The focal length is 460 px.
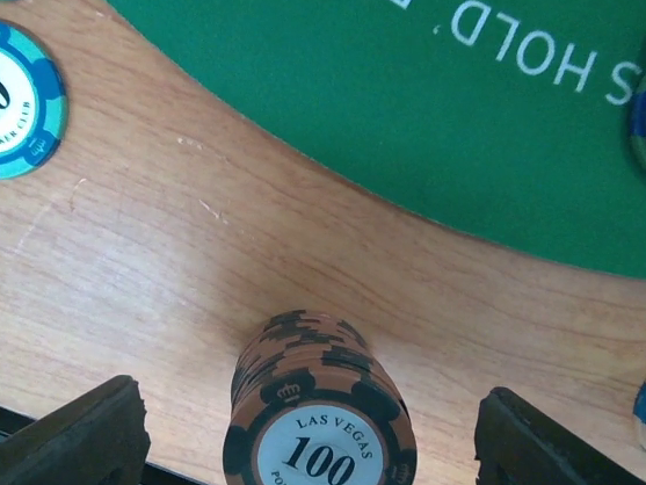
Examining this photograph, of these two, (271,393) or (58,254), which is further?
(58,254)

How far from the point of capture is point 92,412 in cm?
7.1

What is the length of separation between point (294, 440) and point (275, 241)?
0.054 metres

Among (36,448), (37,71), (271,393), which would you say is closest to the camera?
(36,448)

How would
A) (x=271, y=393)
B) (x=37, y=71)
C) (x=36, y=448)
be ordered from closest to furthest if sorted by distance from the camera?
(x=36, y=448) < (x=271, y=393) < (x=37, y=71)

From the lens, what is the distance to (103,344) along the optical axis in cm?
12.9

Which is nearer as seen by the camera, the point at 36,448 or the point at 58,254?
the point at 36,448

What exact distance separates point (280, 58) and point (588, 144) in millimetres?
83

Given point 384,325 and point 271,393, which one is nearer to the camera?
point 271,393

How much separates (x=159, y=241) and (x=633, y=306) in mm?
135

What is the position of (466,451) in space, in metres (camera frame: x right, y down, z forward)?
(0.044, 0.064, 0.137)

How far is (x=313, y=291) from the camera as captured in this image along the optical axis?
0.420 ft

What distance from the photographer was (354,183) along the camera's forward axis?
0.123 meters

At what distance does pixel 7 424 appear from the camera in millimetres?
135

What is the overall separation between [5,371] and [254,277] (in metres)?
0.080

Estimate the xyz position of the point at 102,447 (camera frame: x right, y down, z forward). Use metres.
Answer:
(-0.036, 0.034, 0.073)

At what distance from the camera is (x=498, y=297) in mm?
129

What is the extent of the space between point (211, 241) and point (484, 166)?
7.6cm

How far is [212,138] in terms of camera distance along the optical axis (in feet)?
0.395

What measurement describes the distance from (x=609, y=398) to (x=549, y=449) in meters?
0.084

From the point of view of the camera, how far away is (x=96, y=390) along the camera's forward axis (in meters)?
0.078

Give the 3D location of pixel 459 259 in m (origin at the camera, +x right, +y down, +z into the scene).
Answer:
(0.038, 0.005, 0.127)

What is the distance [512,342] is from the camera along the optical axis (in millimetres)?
132
